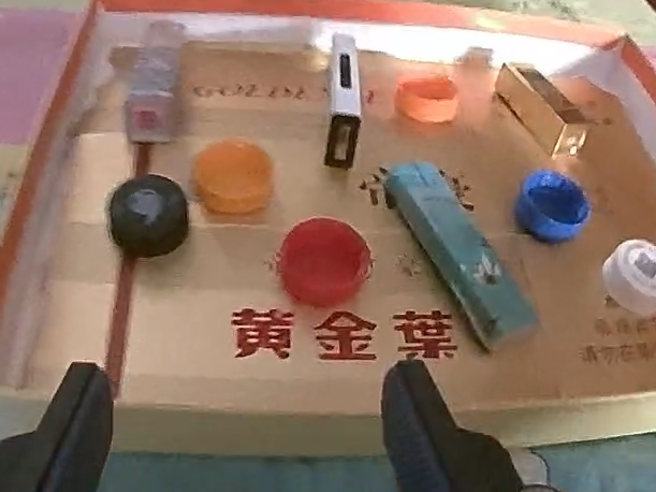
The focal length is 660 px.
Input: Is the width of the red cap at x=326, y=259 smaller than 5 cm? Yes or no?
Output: yes
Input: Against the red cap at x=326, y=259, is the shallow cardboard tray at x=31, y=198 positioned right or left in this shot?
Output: left
